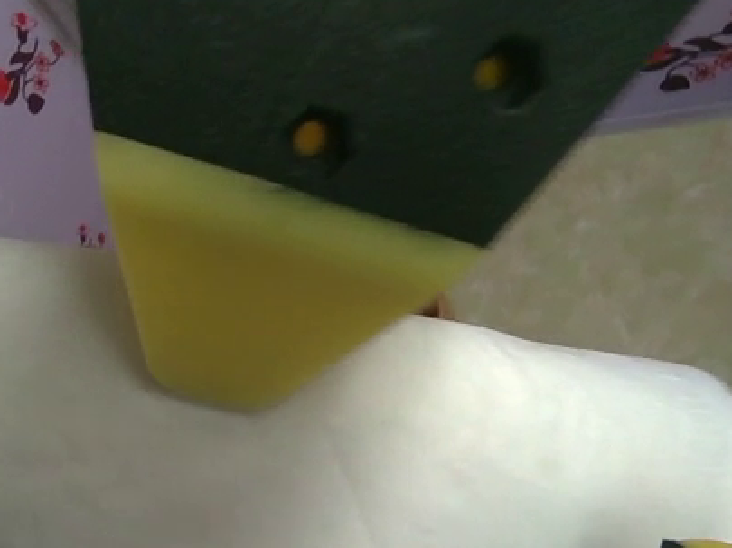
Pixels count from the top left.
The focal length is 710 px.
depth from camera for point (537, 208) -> 24.9 inches
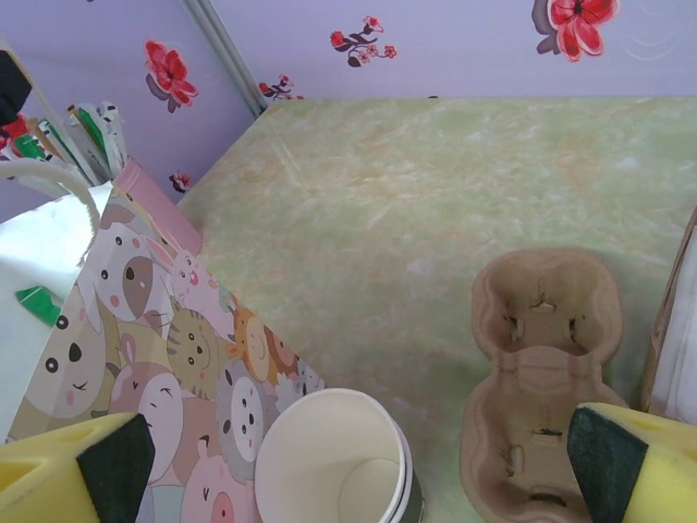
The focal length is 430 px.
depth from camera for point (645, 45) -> 18.0 inches
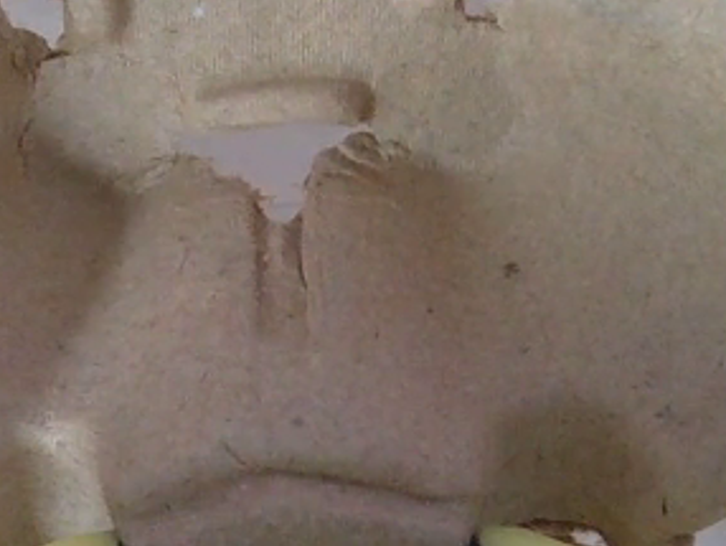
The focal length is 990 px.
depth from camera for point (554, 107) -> 3.9 inches
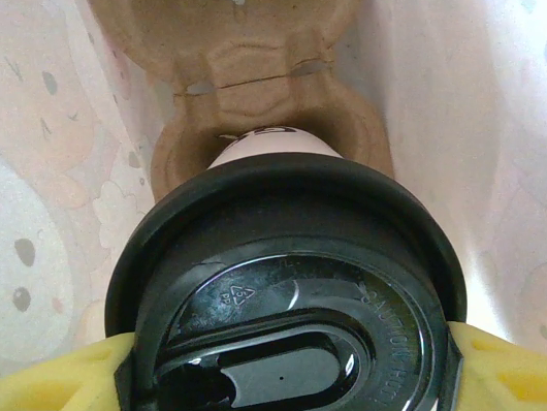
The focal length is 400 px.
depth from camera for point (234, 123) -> 6.6 inches
